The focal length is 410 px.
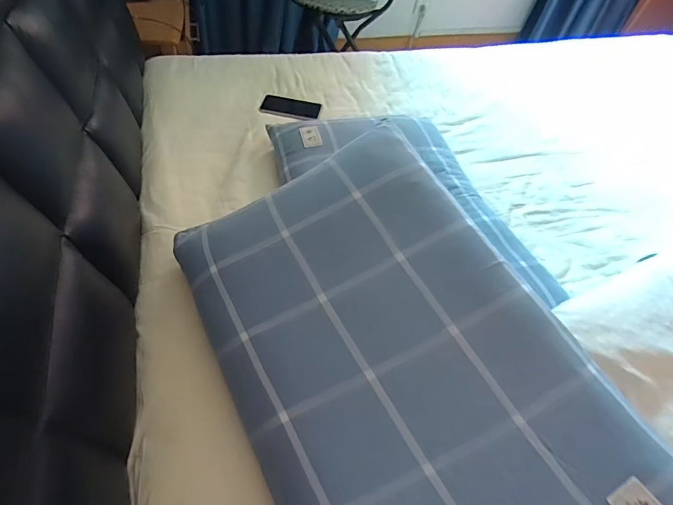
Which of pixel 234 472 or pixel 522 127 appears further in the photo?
pixel 522 127

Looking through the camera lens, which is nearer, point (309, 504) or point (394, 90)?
point (309, 504)

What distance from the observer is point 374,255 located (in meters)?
0.585

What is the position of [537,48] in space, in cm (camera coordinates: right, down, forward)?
(63.2, -64.6, 134.8)

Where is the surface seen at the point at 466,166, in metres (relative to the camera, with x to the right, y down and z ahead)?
(0.321, -0.215, 1.049)

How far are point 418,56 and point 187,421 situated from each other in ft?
4.142

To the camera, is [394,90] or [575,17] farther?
[575,17]

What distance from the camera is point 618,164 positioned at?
44.01 inches

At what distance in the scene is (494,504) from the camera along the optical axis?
457 millimetres

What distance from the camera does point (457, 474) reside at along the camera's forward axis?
1.542ft

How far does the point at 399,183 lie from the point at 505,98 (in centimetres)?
73.4

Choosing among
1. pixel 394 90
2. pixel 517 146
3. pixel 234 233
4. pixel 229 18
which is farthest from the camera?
pixel 229 18

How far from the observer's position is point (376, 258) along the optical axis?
22.94 inches

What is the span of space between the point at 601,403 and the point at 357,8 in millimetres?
1556

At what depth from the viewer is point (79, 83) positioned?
0.674 metres

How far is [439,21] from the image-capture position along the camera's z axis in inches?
84.89

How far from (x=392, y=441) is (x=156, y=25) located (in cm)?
133.1

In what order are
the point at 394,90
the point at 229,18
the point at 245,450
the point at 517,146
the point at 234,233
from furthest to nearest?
the point at 229,18 > the point at 394,90 > the point at 517,146 > the point at 234,233 > the point at 245,450

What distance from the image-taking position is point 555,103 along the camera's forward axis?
1176 millimetres

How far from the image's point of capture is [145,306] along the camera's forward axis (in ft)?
2.137

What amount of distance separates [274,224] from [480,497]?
42.8cm

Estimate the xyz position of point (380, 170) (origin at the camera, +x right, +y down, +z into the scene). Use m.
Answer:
(0.065, -0.126, 0.633)

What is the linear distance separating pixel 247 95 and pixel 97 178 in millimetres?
550
